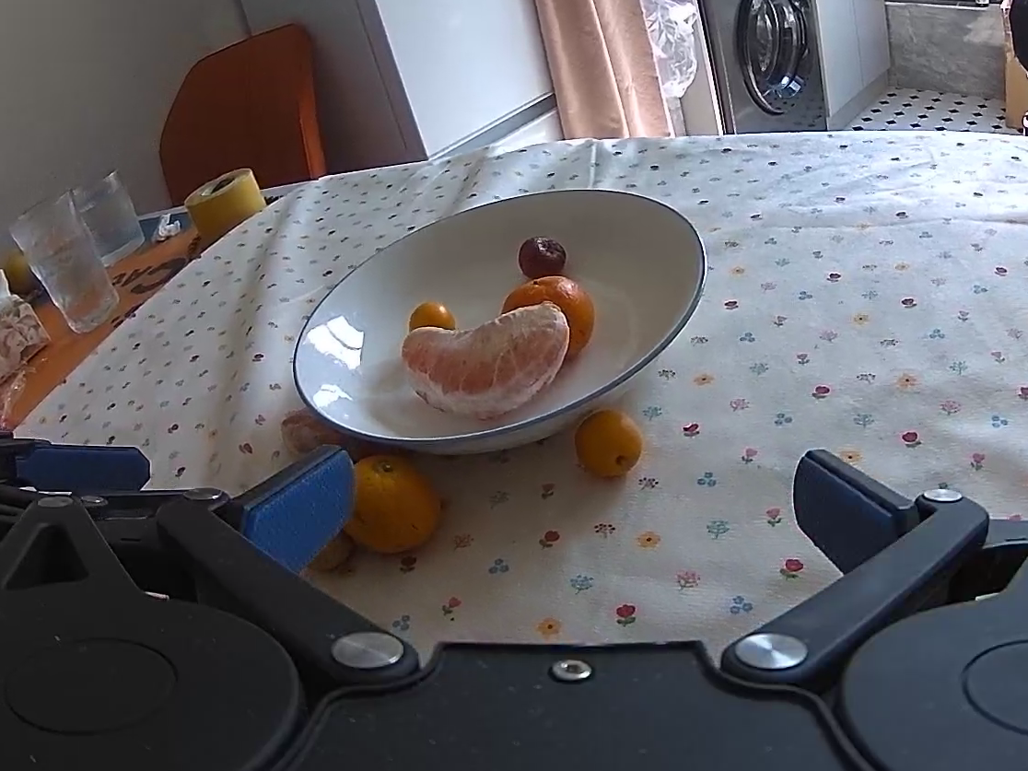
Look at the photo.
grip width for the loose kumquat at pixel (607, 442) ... 2.6 centimeters.
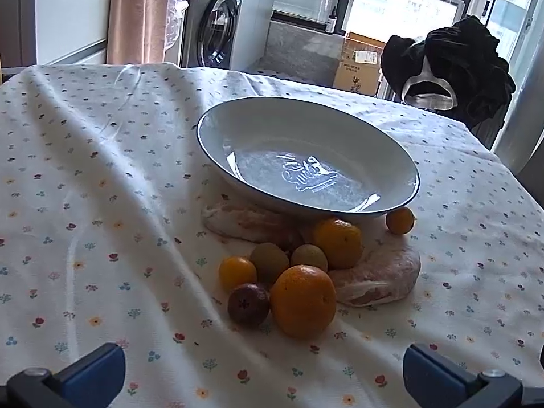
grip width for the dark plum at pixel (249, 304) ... 2.5 centimeters.
